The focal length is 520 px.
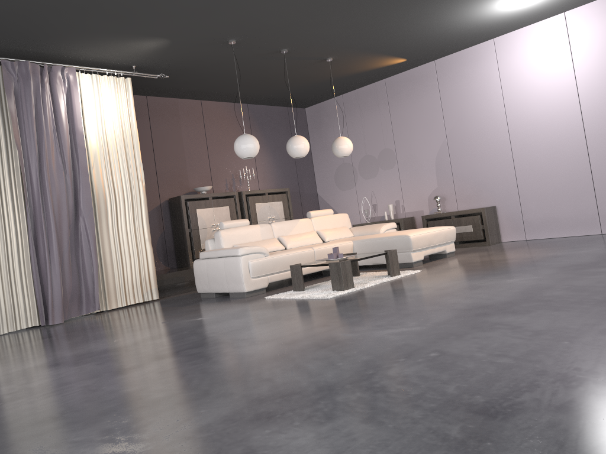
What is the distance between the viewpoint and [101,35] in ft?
18.5

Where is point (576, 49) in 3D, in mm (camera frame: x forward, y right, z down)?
(6935, 3621, -2010)

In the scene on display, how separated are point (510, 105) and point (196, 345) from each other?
20.0 feet

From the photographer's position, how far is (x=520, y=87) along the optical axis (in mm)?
7492

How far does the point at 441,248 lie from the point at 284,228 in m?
2.02

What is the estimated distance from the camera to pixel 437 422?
164 cm

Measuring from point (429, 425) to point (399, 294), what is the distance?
8.81ft

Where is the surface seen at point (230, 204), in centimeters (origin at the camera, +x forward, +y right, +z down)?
(846, -117, 5)

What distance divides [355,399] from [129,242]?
5.03 m

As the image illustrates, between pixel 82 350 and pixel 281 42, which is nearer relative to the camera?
pixel 82 350

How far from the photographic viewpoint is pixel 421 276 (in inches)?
206

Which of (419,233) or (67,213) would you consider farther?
(419,233)

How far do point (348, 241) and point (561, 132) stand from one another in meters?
3.31

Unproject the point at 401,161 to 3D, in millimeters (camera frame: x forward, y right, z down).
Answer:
(9012, 1694, -679)

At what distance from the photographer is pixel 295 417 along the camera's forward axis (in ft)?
6.11

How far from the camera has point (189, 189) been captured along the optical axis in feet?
27.7

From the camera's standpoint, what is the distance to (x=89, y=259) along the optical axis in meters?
5.92

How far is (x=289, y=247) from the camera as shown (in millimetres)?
6648

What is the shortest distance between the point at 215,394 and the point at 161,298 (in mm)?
4724

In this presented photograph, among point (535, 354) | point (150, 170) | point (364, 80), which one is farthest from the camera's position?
point (364, 80)

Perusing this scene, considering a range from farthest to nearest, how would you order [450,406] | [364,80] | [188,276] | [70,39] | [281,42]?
[364,80] → [188,276] → [281,42] → [70,39] → [450,406]

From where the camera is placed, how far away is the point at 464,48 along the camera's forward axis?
26.2 ft

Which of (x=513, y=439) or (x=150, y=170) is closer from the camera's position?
(x=513, y=439)
